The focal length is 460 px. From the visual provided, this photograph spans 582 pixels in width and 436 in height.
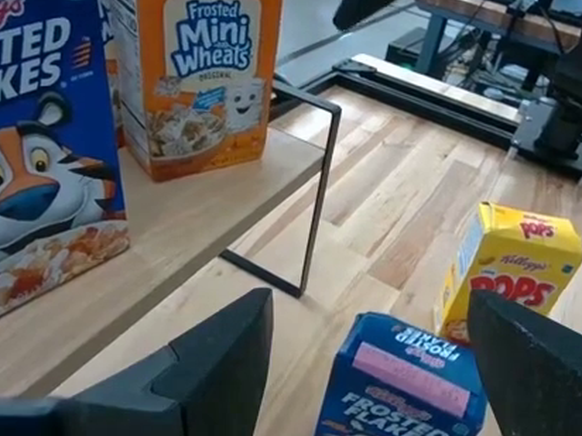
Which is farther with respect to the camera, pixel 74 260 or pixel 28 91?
pixel 74 260

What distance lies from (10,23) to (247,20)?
126 mm

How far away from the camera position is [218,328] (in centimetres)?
8.3

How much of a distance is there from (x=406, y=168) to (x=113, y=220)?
45.9cm

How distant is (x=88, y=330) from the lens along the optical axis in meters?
0.183

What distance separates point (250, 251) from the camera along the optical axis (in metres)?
0.441

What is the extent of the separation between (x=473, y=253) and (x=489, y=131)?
43.1 cm

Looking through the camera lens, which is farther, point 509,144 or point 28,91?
point 509,144

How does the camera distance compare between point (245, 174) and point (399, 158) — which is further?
point (399, 158)

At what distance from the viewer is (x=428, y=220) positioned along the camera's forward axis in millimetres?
512

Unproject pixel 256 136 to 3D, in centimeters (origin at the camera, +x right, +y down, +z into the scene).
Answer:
(-2.1, -5.1, 29.0)

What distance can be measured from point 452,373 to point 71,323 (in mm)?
165

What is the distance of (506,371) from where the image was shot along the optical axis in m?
0.083

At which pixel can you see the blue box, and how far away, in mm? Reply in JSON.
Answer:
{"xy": [396, 398], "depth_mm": 209}

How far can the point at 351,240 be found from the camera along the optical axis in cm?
47.0

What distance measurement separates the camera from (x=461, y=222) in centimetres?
51.6

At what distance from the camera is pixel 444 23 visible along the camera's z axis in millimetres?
1636

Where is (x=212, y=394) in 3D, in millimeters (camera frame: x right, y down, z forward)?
(-12, 26, 69)
